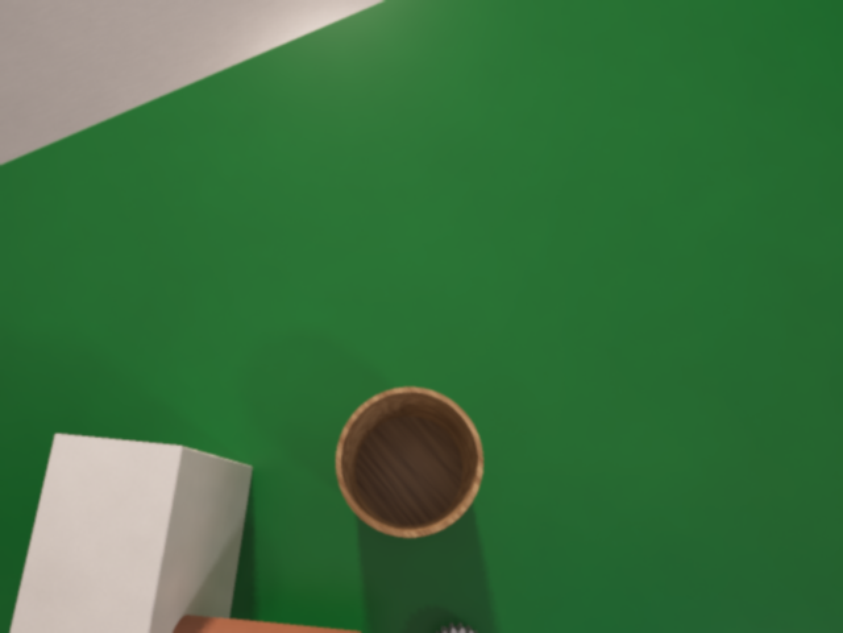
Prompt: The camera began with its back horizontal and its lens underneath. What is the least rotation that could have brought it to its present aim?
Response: 15 deg.

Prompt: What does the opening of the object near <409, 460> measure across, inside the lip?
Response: 6cm.

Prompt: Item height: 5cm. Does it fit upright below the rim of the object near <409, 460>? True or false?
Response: True.

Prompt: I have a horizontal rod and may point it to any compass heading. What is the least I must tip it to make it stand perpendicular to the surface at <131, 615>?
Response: 90 deg.

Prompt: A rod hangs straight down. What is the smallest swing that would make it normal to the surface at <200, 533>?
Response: 90 deg.

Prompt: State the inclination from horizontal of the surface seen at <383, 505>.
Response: 0 deg.

